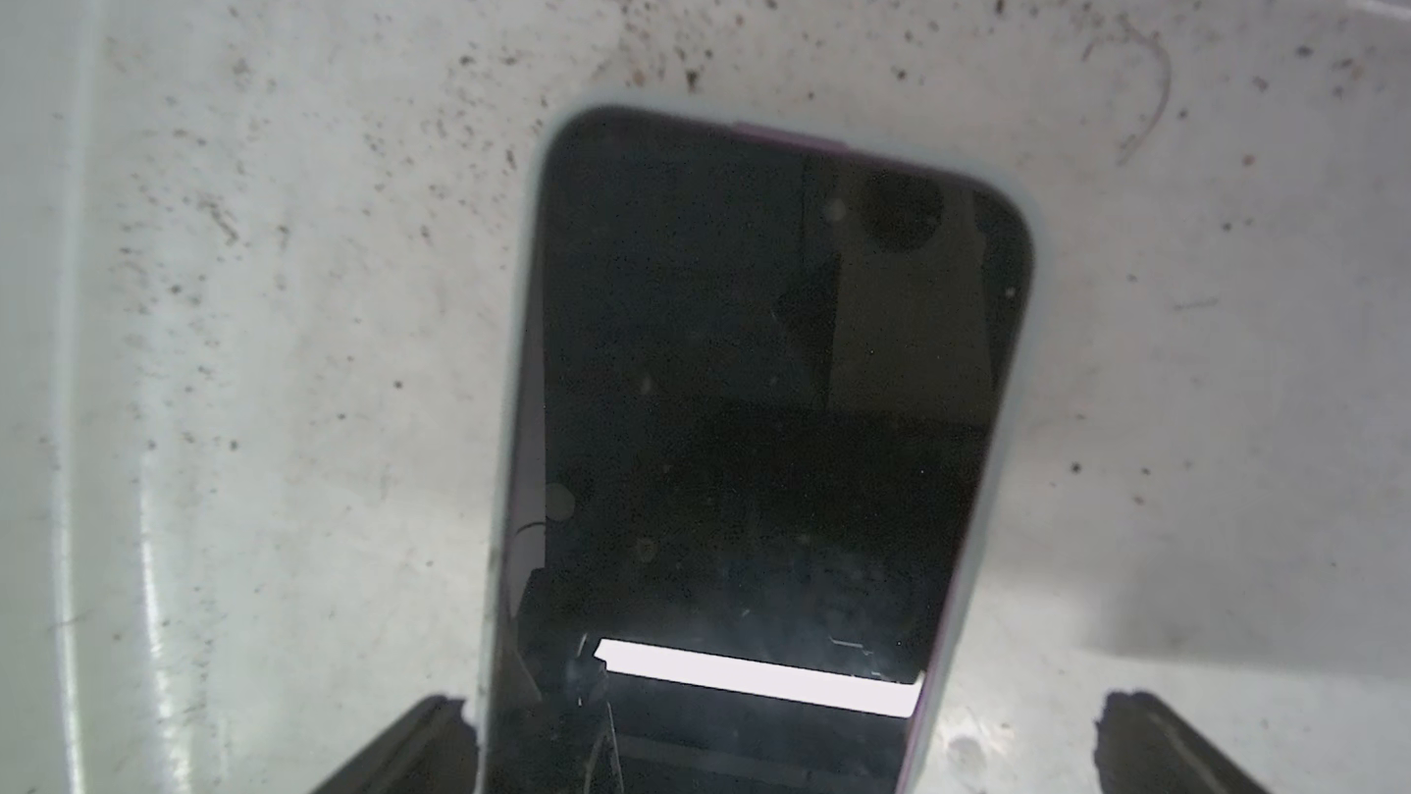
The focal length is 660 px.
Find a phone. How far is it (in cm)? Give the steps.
Location: (778, 290)
Edges: (505, 482), (978, 536)
Size in pixels = √((978 - 505)² + (536 - 482)²) = 476 px
Physical size ≈ 7.7 cm
Distance = focal length · physical size / size in pixels = 660 · 7.7 / 476 = 10.7 cm
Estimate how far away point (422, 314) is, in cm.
10.7
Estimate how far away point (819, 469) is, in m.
0.102
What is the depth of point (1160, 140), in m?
0.090
